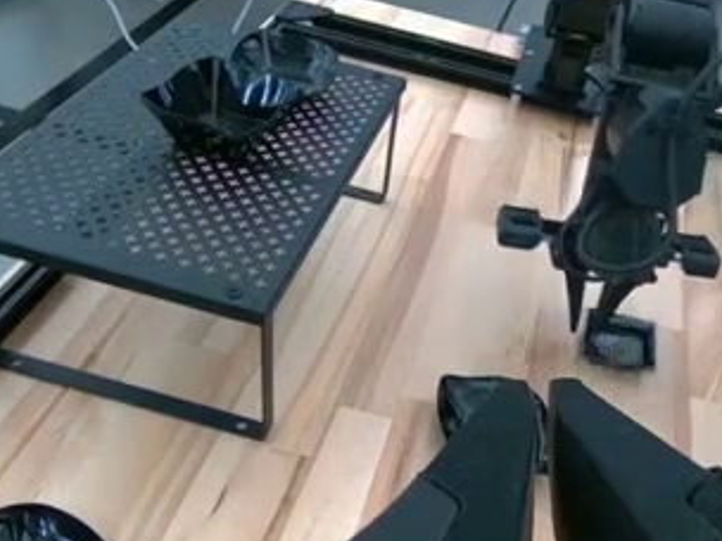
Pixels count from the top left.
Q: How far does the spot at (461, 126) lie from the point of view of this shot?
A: About 0.888 m
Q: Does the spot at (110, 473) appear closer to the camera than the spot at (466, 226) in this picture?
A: Yes
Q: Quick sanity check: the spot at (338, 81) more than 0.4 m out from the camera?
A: Yes
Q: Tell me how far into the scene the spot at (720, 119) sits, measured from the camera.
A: About 0.925 m
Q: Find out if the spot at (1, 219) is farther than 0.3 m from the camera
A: Yes
